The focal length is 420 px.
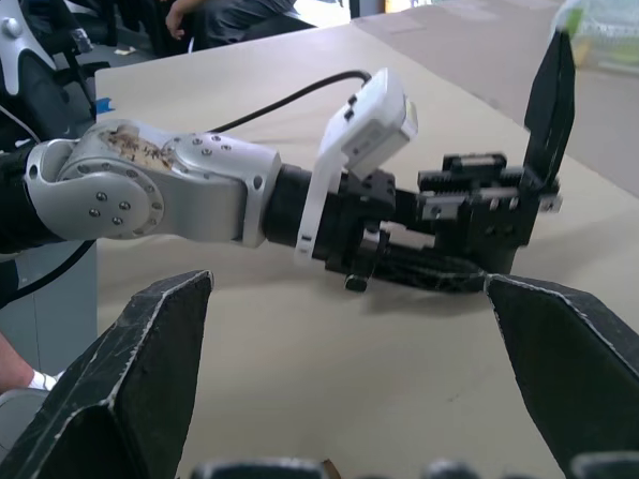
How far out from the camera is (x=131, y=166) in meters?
0.210

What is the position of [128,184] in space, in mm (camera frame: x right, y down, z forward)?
(-96, -28, 211)

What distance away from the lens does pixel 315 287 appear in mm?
261

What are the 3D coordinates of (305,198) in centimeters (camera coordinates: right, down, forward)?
(-0.8, -2.2, 22.4)

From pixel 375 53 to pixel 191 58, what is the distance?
25.5 cm

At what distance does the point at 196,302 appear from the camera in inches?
3.72

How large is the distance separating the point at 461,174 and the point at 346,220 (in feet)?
0.234

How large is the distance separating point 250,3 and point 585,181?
4.080 feet

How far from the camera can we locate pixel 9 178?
221 millimetres

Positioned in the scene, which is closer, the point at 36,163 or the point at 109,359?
the point at 109,359

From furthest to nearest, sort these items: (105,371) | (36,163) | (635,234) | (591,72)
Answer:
(591,72) > (635,234) > (36,163) > (105,371)

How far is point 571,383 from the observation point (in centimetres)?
7.2

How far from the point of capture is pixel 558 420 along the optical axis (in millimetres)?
76

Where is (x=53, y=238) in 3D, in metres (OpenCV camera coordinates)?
(-0.151, -0.001, 0.238)

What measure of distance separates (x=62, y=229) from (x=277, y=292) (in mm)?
124

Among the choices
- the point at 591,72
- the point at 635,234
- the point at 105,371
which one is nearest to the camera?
the point at 105,371

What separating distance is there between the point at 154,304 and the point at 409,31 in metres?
0.639

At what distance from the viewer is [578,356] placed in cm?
7.0

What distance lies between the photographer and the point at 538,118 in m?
0.211

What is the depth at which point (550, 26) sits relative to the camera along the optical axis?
0.578 meters

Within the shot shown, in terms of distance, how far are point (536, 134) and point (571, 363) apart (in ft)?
0.573

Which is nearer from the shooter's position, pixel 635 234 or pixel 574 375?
pixel 574 375
